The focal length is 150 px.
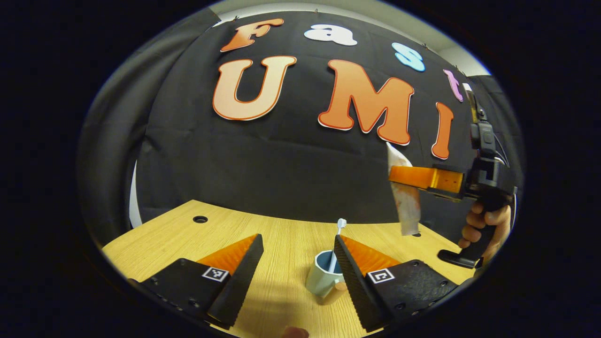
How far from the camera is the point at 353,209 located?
573mm

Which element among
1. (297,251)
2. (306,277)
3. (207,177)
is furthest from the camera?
(207,177)

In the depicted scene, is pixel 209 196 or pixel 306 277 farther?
pixel 209 196

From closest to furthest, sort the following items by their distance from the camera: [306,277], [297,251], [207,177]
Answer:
[306,277]
[297,251]
[207,177]

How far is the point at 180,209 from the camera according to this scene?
0.43 m

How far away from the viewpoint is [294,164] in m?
0.53

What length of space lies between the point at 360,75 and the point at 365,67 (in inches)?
3.06

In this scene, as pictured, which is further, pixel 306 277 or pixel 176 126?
pixel 176 126

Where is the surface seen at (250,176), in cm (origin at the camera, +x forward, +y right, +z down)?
(53.0, -17.8, 1.6)

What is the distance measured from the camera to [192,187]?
528 mm

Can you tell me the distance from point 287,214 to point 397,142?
0.54 m

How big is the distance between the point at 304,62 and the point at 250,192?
2.035 ft

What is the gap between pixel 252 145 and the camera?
1.655 ft

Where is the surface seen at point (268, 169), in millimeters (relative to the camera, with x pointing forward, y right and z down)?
(527, -111, -11)

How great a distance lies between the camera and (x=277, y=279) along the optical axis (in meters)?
0.24

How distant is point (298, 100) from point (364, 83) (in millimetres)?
280

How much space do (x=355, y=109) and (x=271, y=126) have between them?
31.4cm

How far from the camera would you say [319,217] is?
57.8 centimetres

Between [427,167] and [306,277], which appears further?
[427,167]

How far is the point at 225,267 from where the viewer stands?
0.07 meters

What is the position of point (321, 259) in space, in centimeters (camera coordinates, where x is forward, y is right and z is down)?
(23.7, 4.2, 18.7)

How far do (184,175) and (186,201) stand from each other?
5.59 inches

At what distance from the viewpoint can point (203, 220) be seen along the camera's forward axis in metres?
0.41
